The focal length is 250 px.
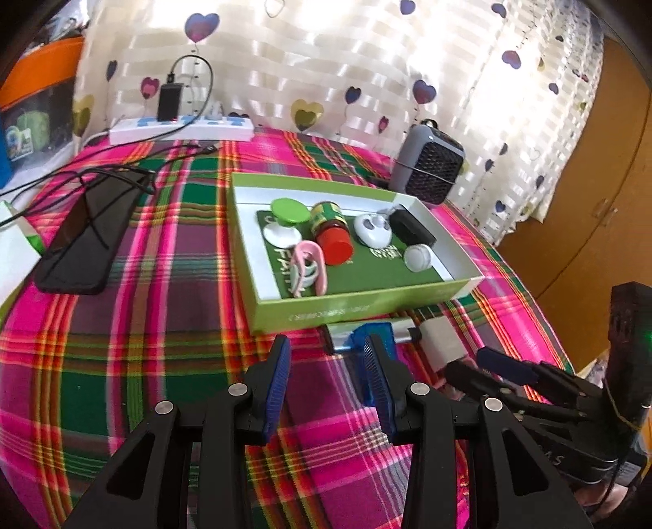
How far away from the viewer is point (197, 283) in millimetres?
156

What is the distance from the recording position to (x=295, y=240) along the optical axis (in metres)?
0.210

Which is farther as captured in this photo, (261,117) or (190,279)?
(261,117)

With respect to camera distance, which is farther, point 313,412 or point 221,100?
point 221,100

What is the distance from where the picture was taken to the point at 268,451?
0.104 meters

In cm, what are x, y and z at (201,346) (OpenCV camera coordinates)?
(-7.2, 4.1, 13.0)

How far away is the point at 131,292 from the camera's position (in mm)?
131

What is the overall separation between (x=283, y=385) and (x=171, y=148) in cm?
32.9

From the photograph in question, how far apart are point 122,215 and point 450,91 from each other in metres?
0.679

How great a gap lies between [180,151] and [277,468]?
14.90 inches

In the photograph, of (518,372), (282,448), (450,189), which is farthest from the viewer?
(450,189)

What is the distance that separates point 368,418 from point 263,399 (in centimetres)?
8.9

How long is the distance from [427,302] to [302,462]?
0.168 m

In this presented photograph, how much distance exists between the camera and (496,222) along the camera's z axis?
2.643 feet

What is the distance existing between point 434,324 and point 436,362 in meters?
0.030

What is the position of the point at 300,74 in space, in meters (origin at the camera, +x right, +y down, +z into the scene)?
(-0.049, -0.399, 0.374)

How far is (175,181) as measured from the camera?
22.6 centimetres

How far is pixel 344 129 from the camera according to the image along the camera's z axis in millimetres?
506

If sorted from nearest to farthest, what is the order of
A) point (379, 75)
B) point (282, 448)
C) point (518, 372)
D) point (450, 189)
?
1. point (282, 448)
2. point (518, 372)
3. point (450, 189)
4. point (379, 75)

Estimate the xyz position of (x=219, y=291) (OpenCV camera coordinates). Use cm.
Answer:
(-7.2, 1.0, 15.8)

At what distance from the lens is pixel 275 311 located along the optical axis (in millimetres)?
134

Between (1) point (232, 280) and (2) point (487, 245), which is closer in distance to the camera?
(1) point (232, 280)

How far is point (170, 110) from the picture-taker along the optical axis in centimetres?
28.0
